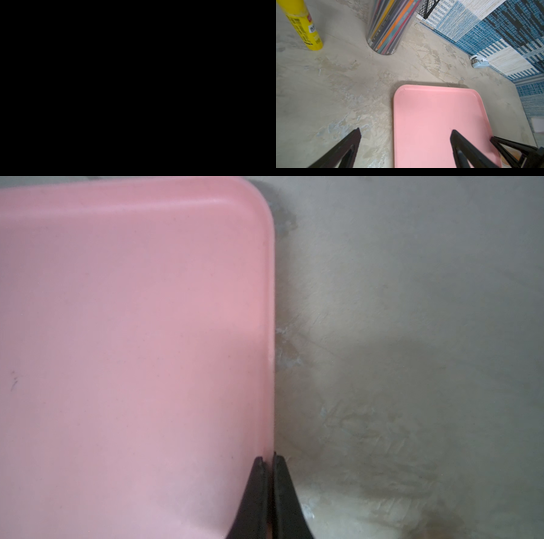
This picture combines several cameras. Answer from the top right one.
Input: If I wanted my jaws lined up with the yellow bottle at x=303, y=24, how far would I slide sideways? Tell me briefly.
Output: Probably 0.14 m left.
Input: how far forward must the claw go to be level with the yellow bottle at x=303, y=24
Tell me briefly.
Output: The yellow bottle at x=303, y=24: 0.09 m.
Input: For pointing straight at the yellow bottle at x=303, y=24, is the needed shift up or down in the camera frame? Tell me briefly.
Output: It has to go up to point at the yellow bottle at x=303, y=24.
